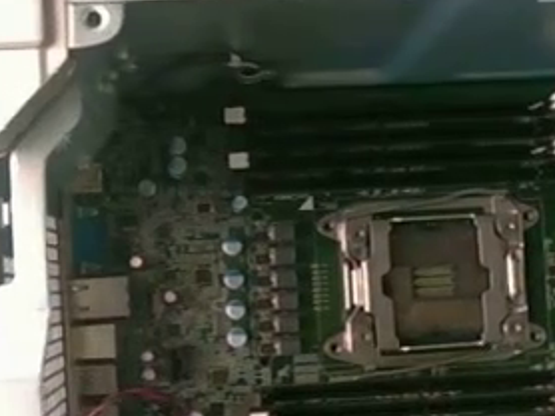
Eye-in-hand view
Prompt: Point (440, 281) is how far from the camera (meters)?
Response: 0.363

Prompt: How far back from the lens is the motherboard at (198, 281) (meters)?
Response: 0.356

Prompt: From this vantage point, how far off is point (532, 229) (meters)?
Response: 0.372

